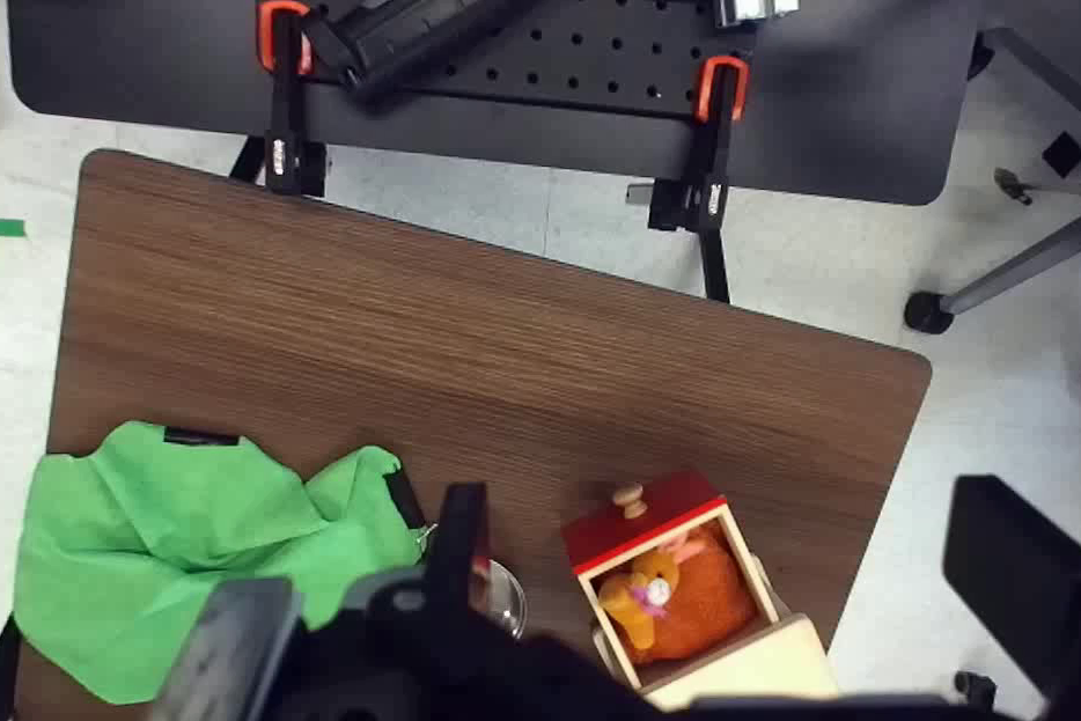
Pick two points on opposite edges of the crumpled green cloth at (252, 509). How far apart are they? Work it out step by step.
Real size: about 29.4 cm
Opposite edges: (13, 615), (386, 451)
Size in pixels = sqrt((386 - 13)^2 + (615 - 451)^2) = 407 px
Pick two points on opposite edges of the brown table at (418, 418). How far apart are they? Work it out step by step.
Real size: about 62.0 cm
Opposite edges: (61, 328), (869, 533)
Size in pixels = sqrt((869 - 61)^2 + (533 - 328)^2) = 834 px
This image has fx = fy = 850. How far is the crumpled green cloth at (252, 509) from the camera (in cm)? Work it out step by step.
Distance = focal length * real size / size in pixels = 850 * 29.4 / 407 = 61.4 cm
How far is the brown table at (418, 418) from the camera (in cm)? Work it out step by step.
Distance = focal length * real size / size in pixels = 850 * 62.0 / 834 = 63.2 cm
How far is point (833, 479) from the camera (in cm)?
67.9
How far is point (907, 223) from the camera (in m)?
1.294
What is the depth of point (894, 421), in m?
0.672
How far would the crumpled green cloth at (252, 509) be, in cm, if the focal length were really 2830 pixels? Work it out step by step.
Distance = focal length * real size / size in pixels = 2830 * 29.4 / 407 = 204.4 cm
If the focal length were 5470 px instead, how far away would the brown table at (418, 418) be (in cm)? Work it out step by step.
Distance = focal length * real size / size in pixels = 5470 * 62.0 / 834 = 406.6 cm
